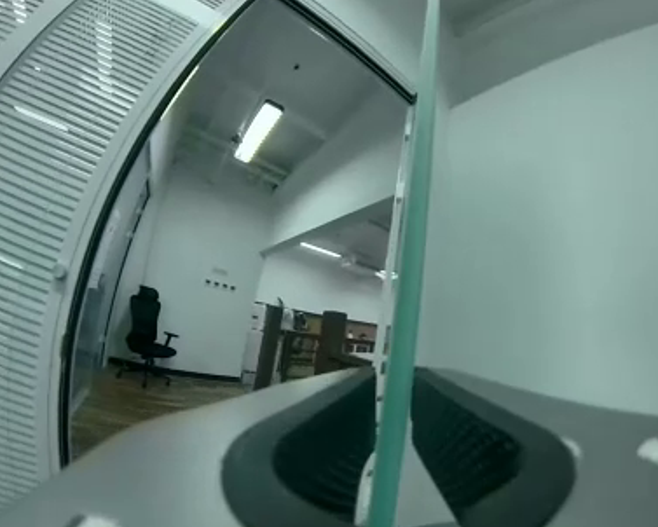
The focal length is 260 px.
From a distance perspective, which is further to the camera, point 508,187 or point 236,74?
point 236,74

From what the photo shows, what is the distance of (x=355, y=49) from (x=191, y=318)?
3.227 m

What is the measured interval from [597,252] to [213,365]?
374.4 centimetres

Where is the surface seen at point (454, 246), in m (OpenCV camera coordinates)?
(0.473, -0.060, 0.919)

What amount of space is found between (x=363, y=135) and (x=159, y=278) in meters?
2.720

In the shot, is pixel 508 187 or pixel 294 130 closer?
pixel 508 187

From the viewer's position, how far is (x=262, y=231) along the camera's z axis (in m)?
3.729

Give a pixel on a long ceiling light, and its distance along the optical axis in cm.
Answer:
[257, 131], 218.6 cm

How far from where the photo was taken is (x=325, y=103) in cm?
249.1

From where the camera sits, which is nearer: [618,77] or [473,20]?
[618,77]

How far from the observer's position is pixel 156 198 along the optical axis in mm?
2957

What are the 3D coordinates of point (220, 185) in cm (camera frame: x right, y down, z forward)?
(-146.0, -99.5, 343.3)

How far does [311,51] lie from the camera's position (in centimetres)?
198.5

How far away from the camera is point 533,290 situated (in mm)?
640

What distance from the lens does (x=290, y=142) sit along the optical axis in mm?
3082

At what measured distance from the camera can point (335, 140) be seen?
8.355 feet

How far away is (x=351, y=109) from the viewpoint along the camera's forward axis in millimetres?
2476

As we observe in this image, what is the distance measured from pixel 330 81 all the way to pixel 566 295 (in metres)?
2.606
